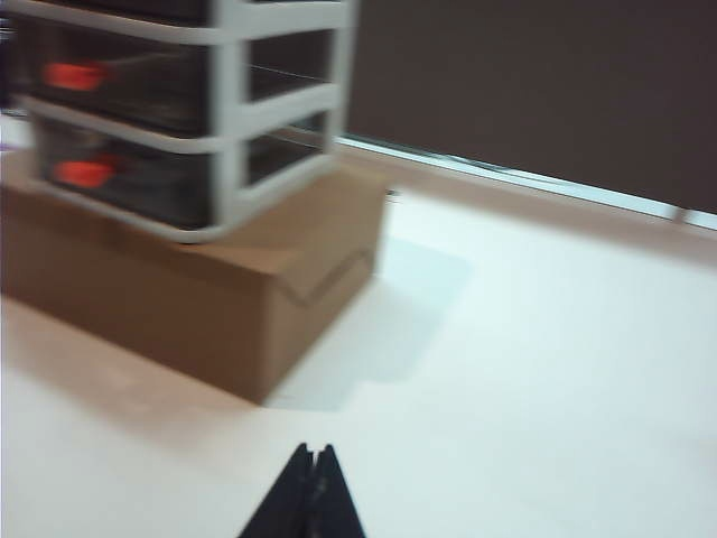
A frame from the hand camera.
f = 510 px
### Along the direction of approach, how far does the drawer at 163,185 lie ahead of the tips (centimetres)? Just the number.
17.1

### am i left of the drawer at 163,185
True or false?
False.

